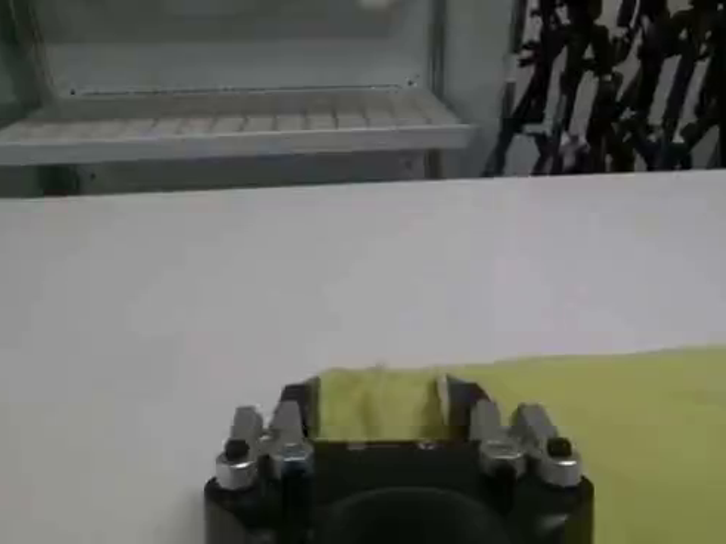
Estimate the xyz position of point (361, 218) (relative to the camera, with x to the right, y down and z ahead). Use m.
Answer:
(-0.001, -0.039, 0.357)

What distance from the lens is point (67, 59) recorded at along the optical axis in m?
1.097

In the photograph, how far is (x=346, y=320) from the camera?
0.255m

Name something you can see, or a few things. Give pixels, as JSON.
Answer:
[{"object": "shirt", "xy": [648, 427]}]

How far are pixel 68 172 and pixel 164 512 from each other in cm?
122.9

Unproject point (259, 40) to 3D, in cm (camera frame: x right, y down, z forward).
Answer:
(-24.1, -53.8, 113.3)

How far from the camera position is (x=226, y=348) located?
0.786 feet

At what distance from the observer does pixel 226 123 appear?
31.94 inches

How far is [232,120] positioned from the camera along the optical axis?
82.3cm

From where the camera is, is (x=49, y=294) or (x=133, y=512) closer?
(x=133, y=512)

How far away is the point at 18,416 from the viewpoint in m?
0.204

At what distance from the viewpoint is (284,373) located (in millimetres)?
224

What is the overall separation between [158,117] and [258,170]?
399 millimetres

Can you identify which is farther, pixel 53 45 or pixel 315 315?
pixel 53 45

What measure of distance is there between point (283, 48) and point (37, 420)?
110.7cm

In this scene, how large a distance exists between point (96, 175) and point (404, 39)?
0.817 meters

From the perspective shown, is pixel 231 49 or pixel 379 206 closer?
pixel 379 206

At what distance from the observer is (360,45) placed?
1.154 m
